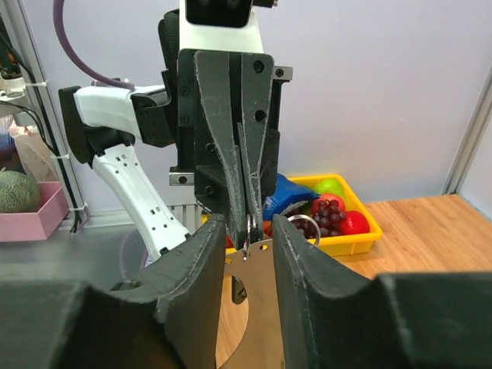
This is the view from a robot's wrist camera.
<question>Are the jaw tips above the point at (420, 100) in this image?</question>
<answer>no</answer>
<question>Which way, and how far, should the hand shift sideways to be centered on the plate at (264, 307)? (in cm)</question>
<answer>1.2 cm to the right</answer>
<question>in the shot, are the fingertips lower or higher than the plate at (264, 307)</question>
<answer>higher</answer>
